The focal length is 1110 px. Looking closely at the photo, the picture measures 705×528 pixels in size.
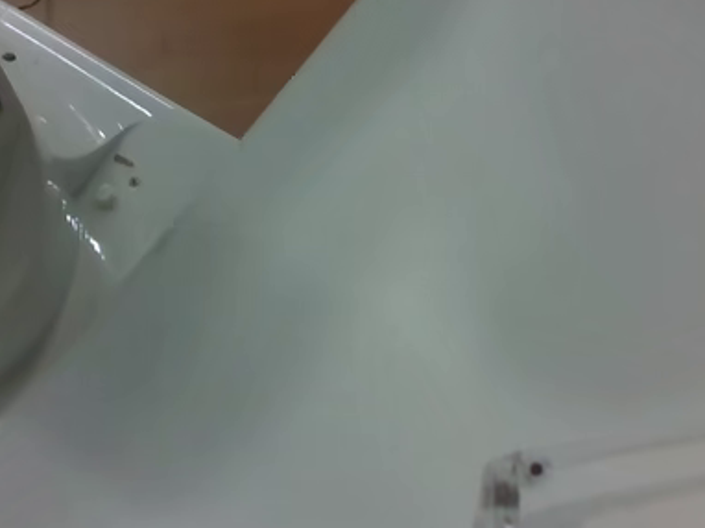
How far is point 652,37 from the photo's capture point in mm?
277

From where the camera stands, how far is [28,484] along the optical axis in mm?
241

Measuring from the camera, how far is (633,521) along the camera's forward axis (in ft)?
0.81

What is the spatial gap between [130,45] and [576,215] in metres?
0.95

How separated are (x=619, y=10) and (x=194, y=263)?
0.12 metres

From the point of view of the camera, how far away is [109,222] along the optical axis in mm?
1062

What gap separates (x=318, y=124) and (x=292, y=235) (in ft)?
0.09

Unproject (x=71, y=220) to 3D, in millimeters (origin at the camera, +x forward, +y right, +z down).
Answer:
(1027, -261, -40)

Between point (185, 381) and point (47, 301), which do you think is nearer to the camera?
point (185, 381)

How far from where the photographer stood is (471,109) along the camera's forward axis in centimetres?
27.1

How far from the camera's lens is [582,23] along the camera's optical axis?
10.93 inches

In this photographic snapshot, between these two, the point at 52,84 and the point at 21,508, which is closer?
the point at 21,508

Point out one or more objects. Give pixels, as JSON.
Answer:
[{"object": "glasses", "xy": [502, 490]}]

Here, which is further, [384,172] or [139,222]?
[139,222]

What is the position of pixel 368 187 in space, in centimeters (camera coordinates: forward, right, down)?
(26.5, 0.4, -1.8)

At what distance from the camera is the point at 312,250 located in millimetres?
260

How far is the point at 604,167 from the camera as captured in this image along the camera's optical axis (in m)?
0.27

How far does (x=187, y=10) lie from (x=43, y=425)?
963 mm
